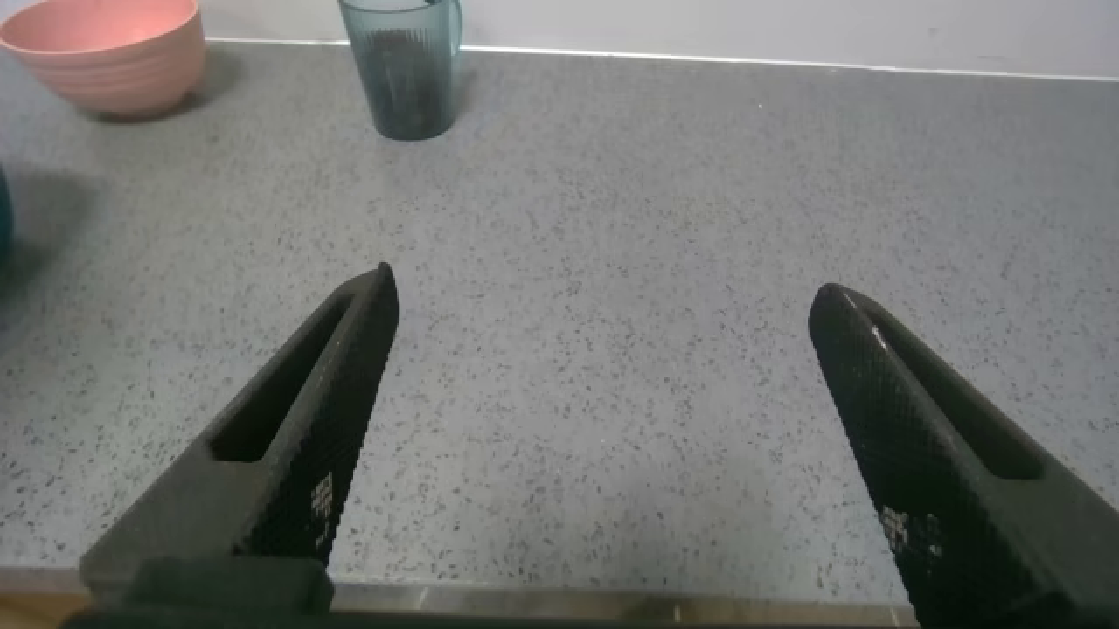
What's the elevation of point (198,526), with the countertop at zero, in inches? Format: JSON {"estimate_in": 8}
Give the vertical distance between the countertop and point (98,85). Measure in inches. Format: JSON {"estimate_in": 2}
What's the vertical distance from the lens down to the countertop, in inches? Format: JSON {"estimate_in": 10}
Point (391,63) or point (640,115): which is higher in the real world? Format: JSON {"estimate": "point (391,63)"}
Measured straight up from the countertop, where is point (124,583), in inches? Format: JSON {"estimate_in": 8}
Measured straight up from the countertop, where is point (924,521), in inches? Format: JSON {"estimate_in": 7}
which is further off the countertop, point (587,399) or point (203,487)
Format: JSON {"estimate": "point (203,487)"}
